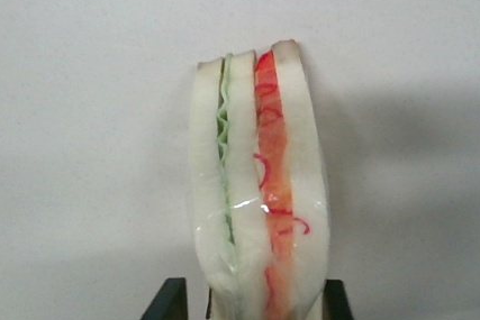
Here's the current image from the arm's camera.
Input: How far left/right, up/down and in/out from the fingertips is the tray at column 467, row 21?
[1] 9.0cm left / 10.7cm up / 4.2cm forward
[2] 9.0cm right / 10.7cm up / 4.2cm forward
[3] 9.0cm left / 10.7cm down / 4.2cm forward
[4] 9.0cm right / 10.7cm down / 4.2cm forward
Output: 2
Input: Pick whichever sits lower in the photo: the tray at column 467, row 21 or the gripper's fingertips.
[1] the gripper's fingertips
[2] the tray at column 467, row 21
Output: 1
